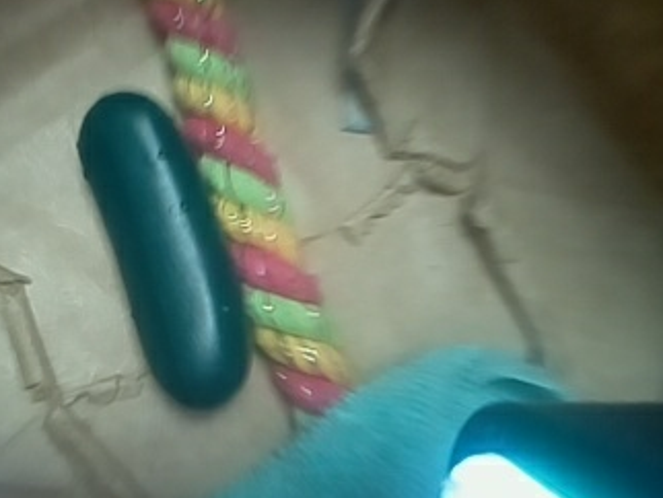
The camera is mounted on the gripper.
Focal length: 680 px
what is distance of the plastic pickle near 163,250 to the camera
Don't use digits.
fifteen centimetres
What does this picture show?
It shows a dark green capsule-shaped object next to a colourful twisted rod on a wrinkled beige surface, with fuzzy teal material nearby.
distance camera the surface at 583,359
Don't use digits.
nineteen centimetres
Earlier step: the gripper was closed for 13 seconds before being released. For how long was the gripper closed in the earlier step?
13 seconds
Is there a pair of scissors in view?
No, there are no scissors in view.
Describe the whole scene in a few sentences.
A smooth, dark green, rounded object lies beside a twisted rod striped in pink, green and yellow on a creased beige surface. Some fuzzy teal material covers the bottom of the view. A dark object with a bright glowing patch sits in the lower right corner.
